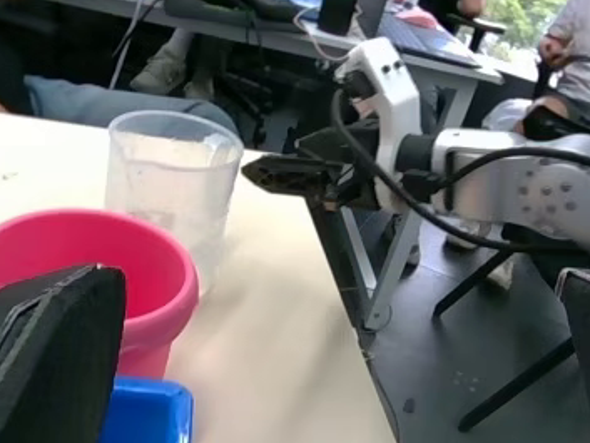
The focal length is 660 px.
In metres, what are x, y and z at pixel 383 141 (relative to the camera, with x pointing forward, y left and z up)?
(0.420, -0.057, 0.051)

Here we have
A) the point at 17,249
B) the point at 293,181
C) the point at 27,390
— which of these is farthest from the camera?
the point at 293,181

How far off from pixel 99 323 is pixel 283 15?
3.282 ft

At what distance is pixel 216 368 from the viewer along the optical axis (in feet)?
1.296

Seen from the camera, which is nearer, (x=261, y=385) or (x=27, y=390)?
(x=27, y=390)

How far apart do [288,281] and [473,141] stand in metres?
0.171

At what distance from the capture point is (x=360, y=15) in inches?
42.59

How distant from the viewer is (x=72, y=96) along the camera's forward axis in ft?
3.573

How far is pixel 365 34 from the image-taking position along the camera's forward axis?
3.584 feet

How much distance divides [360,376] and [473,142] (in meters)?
0.160

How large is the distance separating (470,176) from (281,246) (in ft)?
0.599

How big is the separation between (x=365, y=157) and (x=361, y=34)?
2.405 feet

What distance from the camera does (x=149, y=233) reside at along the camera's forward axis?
1.176 ft

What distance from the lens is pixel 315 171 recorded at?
453 mm

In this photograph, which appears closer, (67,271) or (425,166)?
(67,271)

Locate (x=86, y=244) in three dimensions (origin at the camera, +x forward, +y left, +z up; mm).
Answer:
(361, 113, -13)

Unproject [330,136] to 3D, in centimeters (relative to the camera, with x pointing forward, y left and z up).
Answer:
(44.8, -2.4, 5.7)

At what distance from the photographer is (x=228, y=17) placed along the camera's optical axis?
1.026 m

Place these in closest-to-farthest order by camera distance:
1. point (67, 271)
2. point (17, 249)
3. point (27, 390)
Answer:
point (27, 390), point (67, 271), point (17, 249)

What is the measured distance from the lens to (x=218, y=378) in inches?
15.22

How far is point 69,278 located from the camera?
0.280 ft

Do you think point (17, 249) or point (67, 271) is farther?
point (17, 249)

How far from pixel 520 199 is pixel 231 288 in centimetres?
20.4
